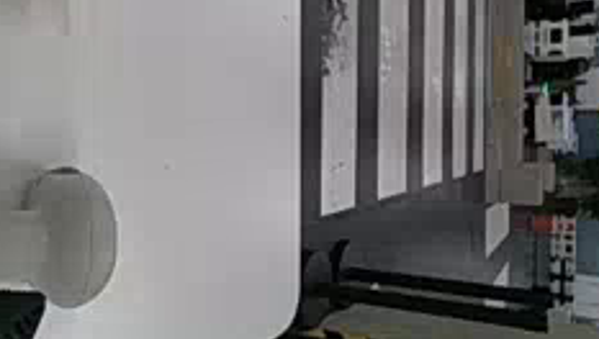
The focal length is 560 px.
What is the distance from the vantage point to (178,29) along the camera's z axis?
0.409m

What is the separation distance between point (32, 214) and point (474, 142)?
5725mm

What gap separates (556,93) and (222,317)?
9.195 metres

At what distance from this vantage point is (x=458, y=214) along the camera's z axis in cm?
511.0

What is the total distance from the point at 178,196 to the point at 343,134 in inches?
90.55

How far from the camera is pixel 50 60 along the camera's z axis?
1.009 ft

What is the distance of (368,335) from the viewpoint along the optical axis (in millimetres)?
2353

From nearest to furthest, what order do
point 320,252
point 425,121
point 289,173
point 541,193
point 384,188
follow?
point 289,173
point 320,252
point 384,188
point 425,121
point 541,193

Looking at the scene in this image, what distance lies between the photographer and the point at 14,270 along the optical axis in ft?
0.756

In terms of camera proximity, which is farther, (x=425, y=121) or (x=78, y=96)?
(x=425, y=121)

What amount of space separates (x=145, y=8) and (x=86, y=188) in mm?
172

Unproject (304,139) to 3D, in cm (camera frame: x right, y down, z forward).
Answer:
(1.4, -12.4, 231.7)

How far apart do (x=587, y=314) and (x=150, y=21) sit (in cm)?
1550.2

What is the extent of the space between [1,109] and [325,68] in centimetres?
225.2

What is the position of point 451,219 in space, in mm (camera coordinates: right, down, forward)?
(1244, 410, 4834)

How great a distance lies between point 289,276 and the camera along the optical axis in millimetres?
587

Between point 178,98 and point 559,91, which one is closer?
point 178,98

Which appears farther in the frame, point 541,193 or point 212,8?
point 541,193

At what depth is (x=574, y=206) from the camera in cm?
1399.5

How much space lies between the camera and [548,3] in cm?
844.4

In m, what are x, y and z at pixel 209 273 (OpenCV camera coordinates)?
(-0.076, 0.086, 0.462)

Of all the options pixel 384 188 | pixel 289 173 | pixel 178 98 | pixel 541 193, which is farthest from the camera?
pixel 541 193

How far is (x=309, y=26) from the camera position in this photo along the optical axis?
7.608 ft
